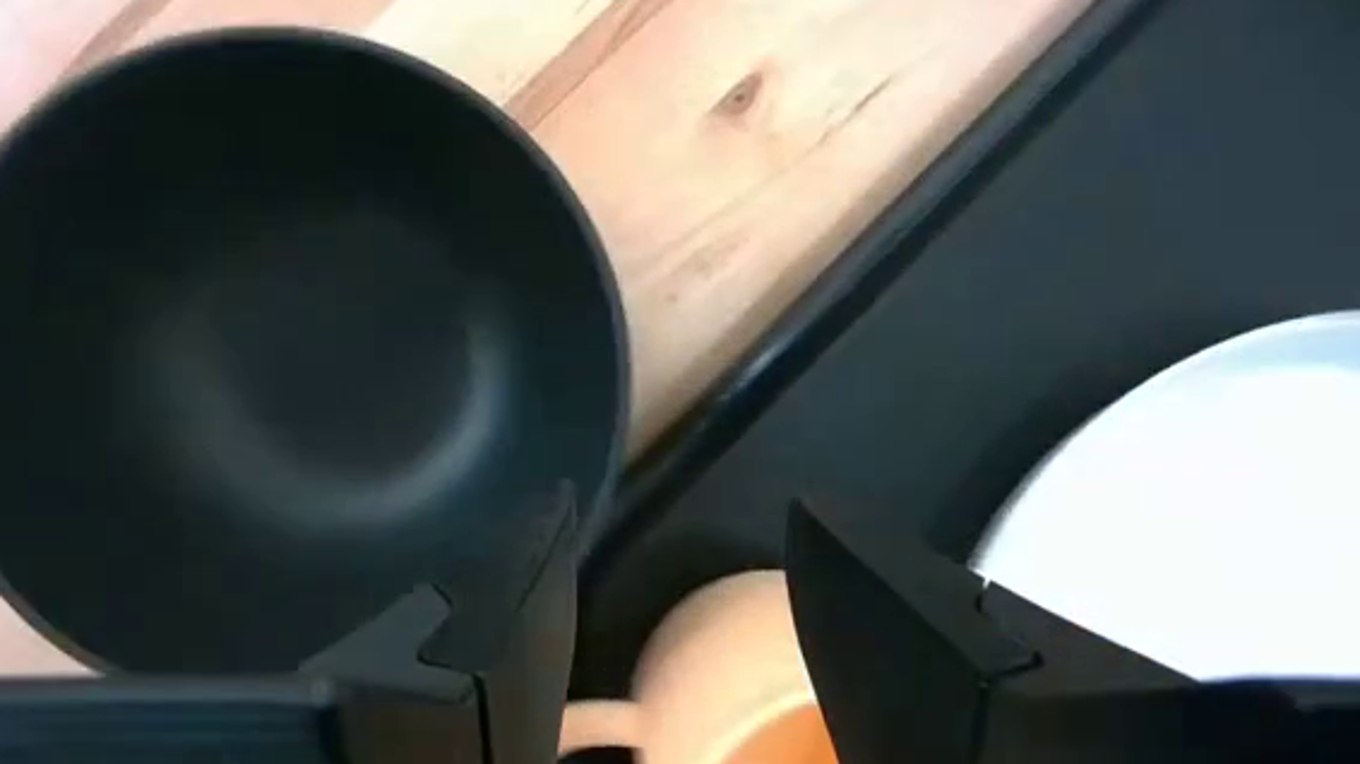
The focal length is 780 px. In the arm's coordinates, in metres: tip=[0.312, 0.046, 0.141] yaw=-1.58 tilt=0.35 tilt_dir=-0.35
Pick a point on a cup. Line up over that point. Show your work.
Cup: pixel (714, 697)
Where the gripper would land: (621, 459)
Error right in the picture ≈ 0.025 m
Error up in the picture ≈ -0.060 m
Picture right, in the arm's axes = (cos(yaw), sin(yaw)) = (cos(-1.58), sin(-1.58)) = (-0.009, -1.000)
Picture up, in the arm's axes = (-sin(yaw), cos(yaw)) = (1.000, -0.009)
Move = error right * picture right + error up * picture up = 0.025 * (-0.009, -1.000) + (-0.060) * (1.000, -0.009) = (-0.060, -0.024) m
Goal = tip + move = (0.312, 0.046) + (-0.060, -0.024) = (0.252, 0.022) m
Distance to move = sqrt((-0.060)^2 + (-0.024)^2) = 0.065 m
Lined up already (within 0.02 m)? 0.065 >= 0.02, so no
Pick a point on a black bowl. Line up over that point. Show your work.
Black bowl: pixel (270, 351)
Where the gripper would land: (621, 459)
Error right in the picture ≈ -0.095 m
Error up in the picture ≈ 0.026 m
Picture right, in the arm's axes = (cos(yaw), sin(yaw)) = (cos(-1.58), sin(-1.58)) = (-0.009, -1.000)
Picture up, in the arm's axes = (-sin(yaw), cos(yaw)) = (1.000, -0.009)
Move = error right * picture right + error up * picture up = -0.095 * (-0.009, -1.000) + 0.026 * (1.000, -0.009) = (0.027, 0.095) m
Goal = tip + move = (0.312, 0.046) + (0.027, 0.095) = (0.339, 0.141) m
Distance to move = sqrt(0.027^2 + 0.095^2) = 0.099 m
Lined up already (within 0.02 m)? 0.099 >= 0.02, so no
